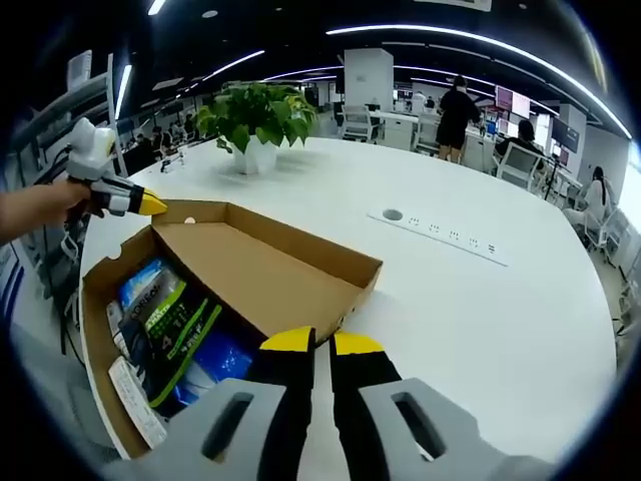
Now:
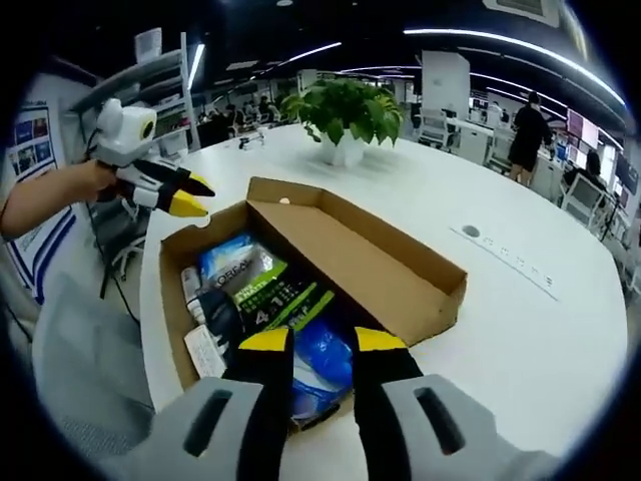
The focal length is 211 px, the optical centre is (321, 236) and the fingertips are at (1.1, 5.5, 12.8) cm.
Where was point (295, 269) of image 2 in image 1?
[192, 288]
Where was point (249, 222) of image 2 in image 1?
[157, 247]
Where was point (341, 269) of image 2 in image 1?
[234, 282]
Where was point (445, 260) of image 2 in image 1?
[356, 253]
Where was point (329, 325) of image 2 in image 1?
[232, 339]
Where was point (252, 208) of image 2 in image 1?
[156, 233]
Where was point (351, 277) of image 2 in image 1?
[245, 288]
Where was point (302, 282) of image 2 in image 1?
[197, 300]
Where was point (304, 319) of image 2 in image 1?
[198, 339]
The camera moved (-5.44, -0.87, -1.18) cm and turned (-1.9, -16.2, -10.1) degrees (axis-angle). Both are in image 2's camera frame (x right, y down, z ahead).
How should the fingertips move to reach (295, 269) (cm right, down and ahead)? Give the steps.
Match in image 1: (192, 288)
Lens distortion: too large to triangulate
Depth by eye ≈ 22.6 cm
Right of the camera = (x − centre x) × depth ÷ focal length = (295 − 321) × 22.6 ÷ 211 = -2.8 cm
Down from the camera = (y − centre y) × depth ÷ focal length = (269 − 236) × 22.6 ÷ 211 = 3.5 cm
From the fingertips = (right, down, depth) − fingertips = (-2.8, 3.5, 22.6) − (1.1, 5.5, 12.8) = (-3.9, -2.0, 9.8) cm
Would the fingertips close on that exact spot? no
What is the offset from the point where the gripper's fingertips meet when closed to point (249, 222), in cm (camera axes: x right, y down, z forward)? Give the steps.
Match in image 1: (157, 247)
Lens distortion: too large to triangulate
Depth by eye ≈ 32.7 cm
Right of the camera ≈ -11.5 cm
Down from the camera ≈ -2.3 cm
From the fingertips = (right, down, depth) − fingertips = (-11.5, -2.3, 32.7) − (1.1, 5.5, 12.8) = (-12.6, -7.8, 19.9) cm
Would the fingertips close on that exact spot? no
